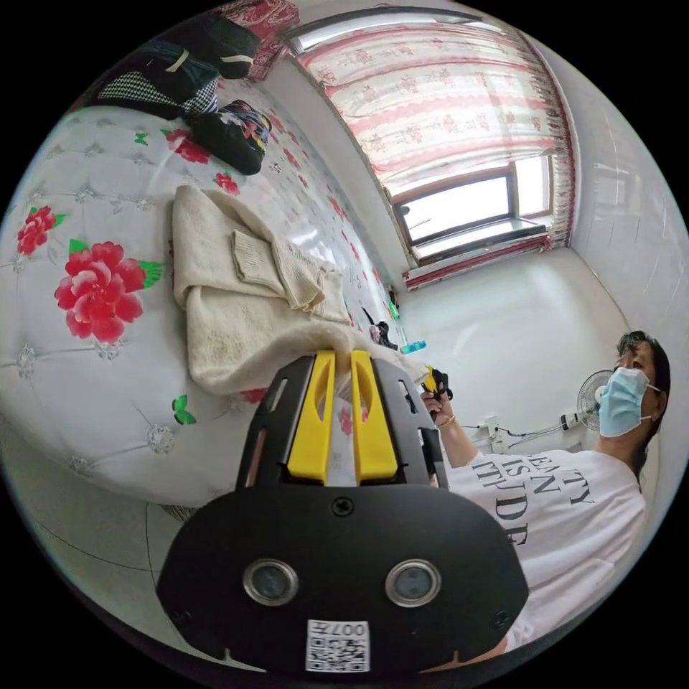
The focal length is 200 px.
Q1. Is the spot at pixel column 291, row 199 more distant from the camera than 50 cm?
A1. yep

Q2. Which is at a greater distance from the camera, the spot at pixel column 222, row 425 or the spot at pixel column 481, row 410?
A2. the spot at pixel column 481, row 410

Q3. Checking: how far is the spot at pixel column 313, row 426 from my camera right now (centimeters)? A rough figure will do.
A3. 8 cm from the camera.

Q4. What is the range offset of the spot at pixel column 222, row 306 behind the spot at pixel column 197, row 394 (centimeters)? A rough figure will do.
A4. 6 cm behind.

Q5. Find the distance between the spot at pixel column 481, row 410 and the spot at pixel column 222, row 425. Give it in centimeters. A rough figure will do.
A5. They're about 184 cm apart.

